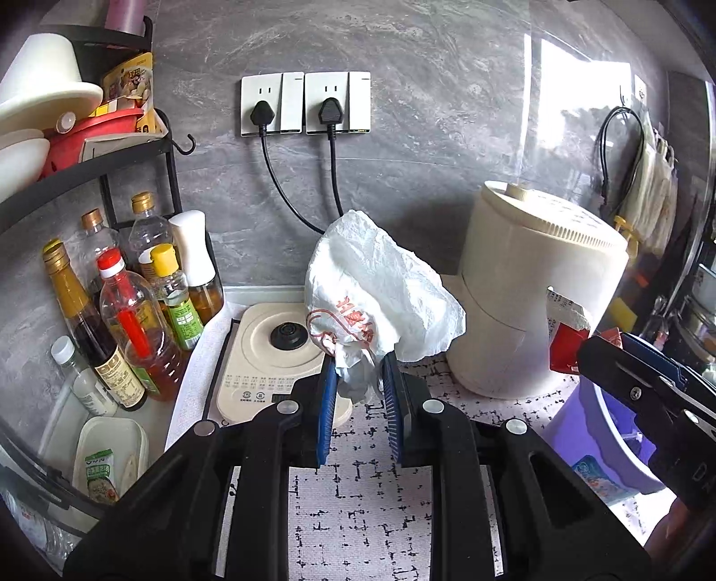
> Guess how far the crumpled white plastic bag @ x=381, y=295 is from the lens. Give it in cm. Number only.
10.6
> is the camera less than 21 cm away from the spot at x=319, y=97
no
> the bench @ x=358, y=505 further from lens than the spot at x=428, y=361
no
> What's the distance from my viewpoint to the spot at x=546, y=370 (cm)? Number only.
28.2
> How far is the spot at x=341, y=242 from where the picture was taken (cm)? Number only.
10.4
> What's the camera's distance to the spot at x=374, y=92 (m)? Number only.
0.302
